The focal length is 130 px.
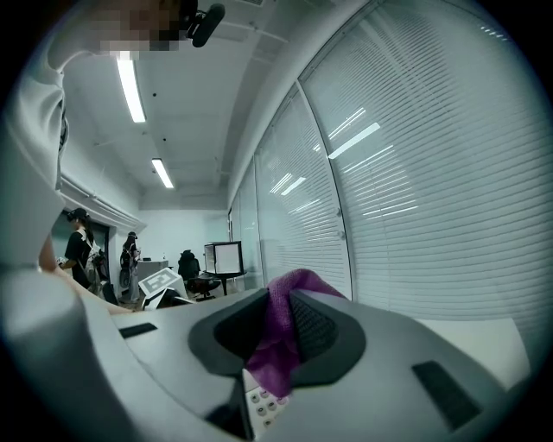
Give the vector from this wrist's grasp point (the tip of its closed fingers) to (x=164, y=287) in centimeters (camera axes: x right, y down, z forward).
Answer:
(-15.7, 4.1, 3.5)

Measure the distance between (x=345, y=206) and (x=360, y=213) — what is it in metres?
0.08

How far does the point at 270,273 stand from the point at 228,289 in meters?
2.60

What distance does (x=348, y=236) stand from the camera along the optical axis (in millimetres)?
537

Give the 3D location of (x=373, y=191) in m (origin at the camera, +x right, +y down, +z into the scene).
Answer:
(0.374, -0.126, 0.432)

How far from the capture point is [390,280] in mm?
366

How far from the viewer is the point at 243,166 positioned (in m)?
2.28

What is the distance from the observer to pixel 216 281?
2.41m

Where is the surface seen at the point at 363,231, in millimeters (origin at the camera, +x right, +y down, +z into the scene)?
(352, 34, 478)

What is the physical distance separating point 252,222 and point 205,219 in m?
3.13

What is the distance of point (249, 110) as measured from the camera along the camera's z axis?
2.00 meters

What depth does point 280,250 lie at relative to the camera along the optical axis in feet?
3.59

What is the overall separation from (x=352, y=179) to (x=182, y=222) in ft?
15.55

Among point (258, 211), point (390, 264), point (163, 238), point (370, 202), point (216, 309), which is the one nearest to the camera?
point (216, 309)

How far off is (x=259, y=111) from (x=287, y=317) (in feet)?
7.27

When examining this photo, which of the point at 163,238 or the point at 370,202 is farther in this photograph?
the point at 163,238

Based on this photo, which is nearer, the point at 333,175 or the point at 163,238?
the point at 333,175

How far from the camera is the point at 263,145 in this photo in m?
1.50

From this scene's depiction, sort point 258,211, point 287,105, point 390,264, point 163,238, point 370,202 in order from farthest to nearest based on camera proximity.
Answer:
1. point 163,238
2. point 258,211
3. point 287,105
4. point 370,202
5. point 390,264

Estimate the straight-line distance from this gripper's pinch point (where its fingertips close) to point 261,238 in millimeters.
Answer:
1415

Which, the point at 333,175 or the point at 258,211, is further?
the point at 258,211

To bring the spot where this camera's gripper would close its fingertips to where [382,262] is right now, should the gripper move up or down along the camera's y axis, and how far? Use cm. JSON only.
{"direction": "down", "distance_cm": 9.5}

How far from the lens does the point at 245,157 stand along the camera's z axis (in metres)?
2.09

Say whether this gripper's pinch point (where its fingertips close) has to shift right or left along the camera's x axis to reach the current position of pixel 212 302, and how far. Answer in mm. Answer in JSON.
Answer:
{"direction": "left", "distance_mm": 33}

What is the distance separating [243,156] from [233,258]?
1869mm

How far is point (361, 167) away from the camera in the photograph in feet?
1.54

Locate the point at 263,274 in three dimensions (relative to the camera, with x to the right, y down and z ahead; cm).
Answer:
(-16.7, 59.7, 144.5)
